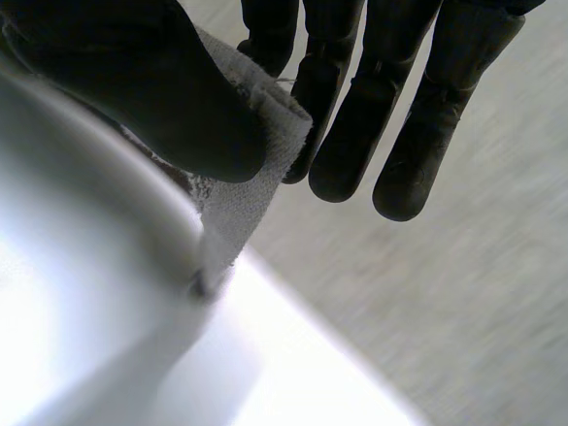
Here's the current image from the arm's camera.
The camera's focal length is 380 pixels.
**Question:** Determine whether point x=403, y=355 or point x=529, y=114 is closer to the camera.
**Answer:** point x=529, y=114

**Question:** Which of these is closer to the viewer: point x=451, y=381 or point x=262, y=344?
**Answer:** point x=262, y=344

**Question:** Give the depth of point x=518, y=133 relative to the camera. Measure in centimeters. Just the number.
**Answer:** 47.0

